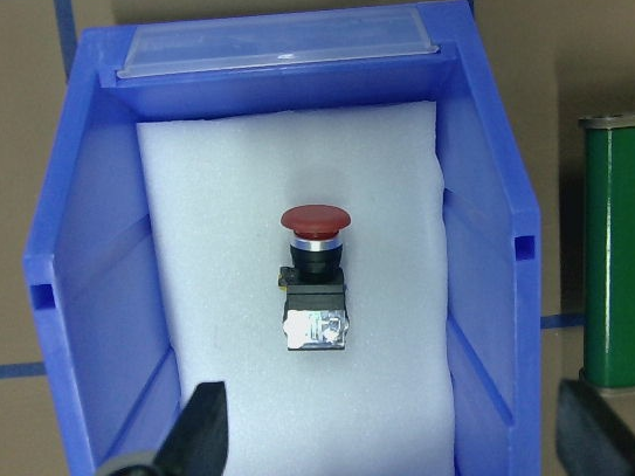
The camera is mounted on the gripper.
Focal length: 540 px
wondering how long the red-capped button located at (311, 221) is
1.5 in
